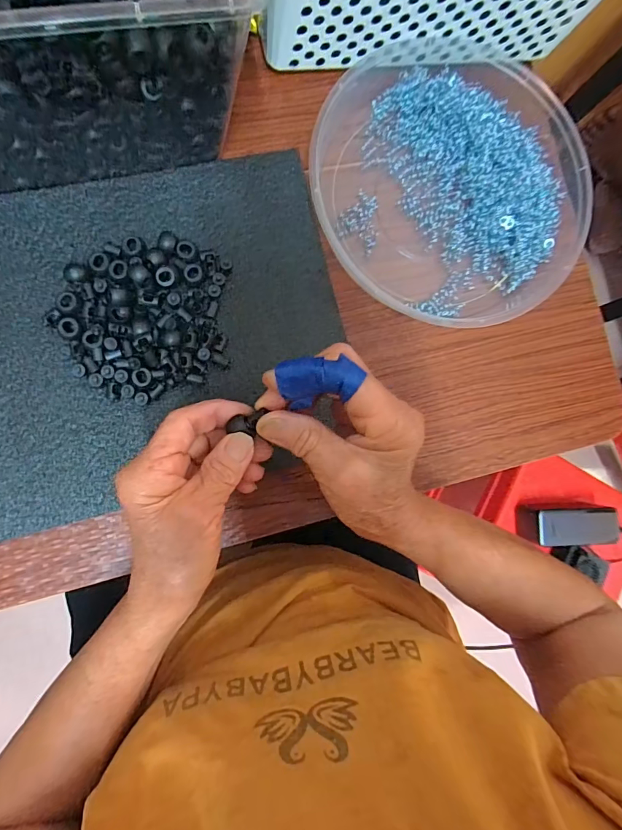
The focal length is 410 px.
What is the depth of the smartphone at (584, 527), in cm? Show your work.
Edges: (537, 529), (620, 526)
Actual span across the line of sight ≈ 11.9 cm
Span in pixels = √((620 - 537)² + (529 - 526)²) = 83 px
Distance = focal length × actual span / span in pixels = 410 × 11.9 / 83 = 58.8 cm
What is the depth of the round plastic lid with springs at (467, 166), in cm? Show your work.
Edges: (446, 38), (446, 327)
Actual span across the line of sight ≈ 23.9 cm
Span in pixels = 327 - 38 = 289 px
Distance = focal length × actual span / span in pixels = 410 × 23.9 / 289 = 33.9 cm
